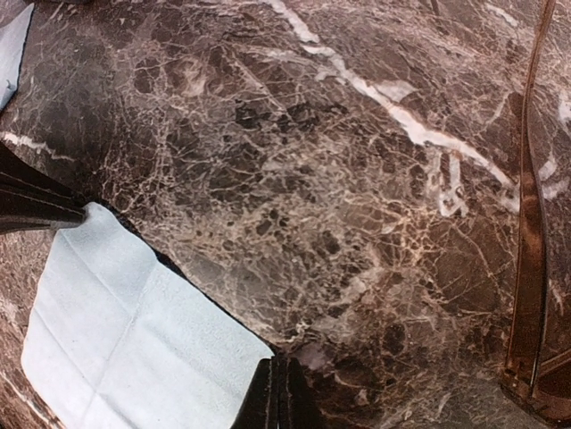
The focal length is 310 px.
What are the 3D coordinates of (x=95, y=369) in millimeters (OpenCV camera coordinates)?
(-87, 74, 116)

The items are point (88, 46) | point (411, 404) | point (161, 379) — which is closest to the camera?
point (411, 404)

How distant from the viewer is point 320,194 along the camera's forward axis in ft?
0.325

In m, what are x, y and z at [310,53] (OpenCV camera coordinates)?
(0.012, -0.060, 0.103)

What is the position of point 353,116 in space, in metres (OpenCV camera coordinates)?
(0.026, -0.033, 0.098)

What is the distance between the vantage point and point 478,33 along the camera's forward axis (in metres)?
0.088

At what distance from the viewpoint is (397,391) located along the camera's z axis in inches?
3.50

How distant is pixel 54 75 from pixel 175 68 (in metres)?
0.094

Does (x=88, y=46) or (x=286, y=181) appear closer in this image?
(x=286, y=181)

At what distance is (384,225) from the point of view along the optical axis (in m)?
0.094

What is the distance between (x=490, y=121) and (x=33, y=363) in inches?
10.17

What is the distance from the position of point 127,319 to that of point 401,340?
0.107m

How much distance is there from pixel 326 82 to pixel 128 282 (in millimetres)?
109

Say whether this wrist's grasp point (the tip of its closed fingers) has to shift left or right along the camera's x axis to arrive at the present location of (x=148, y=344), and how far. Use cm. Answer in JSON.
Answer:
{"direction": "left", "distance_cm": 5.3}

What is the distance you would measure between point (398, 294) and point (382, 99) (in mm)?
65

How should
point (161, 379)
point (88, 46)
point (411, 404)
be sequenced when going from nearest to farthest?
point (411, 404), point (161, 379), point (88, 46)

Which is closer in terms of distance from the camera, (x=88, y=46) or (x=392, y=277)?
(x=392, y=277)

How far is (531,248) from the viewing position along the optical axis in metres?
0.081

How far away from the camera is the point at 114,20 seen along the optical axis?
0.128 meters

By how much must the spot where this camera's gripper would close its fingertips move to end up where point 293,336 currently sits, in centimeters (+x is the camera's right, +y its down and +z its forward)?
(0.5, -1.1, 0.5)

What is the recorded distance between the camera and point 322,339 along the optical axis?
0.096 meters

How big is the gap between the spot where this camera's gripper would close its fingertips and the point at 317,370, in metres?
0.014

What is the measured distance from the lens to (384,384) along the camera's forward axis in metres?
0.090

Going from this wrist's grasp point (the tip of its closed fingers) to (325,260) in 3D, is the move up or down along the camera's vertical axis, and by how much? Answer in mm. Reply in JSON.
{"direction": "up", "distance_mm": 37}

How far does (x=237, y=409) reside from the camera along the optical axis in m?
0.100

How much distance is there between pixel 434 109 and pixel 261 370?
0.331 feet
